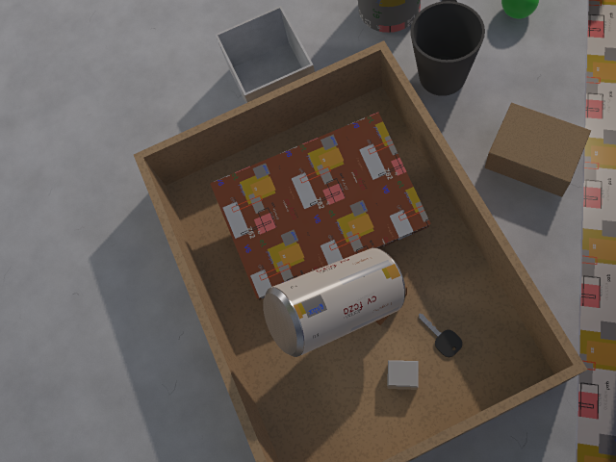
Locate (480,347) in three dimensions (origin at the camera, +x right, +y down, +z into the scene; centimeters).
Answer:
(17.6, 11.9, 66.6)

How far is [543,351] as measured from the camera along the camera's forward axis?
0.648 metres

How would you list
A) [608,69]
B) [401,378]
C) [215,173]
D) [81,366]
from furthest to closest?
[608,69]
[215,173]
[81,366]
[401,378]

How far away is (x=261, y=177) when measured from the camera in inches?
27.36

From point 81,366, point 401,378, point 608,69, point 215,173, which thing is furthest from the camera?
point 608,69

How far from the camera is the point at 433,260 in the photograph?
2.312ft

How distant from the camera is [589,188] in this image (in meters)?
1.681

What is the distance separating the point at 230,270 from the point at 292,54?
286 millimetres

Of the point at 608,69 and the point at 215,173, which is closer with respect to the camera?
the point at 215,173

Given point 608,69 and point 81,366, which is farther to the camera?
point 608,69

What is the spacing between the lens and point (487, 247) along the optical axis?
67.1 centimetres

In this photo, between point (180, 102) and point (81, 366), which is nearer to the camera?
point (81, 366)

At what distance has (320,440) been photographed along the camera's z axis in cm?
65.5

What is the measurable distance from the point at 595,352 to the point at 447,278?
102.3 cm

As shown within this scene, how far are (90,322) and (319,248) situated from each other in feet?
0.880

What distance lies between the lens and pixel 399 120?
76.9cm

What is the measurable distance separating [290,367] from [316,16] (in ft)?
1.453

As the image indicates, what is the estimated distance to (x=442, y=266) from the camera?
701mm

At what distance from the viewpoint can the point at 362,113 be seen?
2.556 feet

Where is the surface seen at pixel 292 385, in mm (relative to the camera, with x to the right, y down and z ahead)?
(-16, 158, 677)

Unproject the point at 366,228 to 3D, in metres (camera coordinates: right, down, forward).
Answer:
(0.060, -0.002, 0.677)

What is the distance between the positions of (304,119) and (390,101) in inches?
4.09

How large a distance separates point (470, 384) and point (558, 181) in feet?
0.762
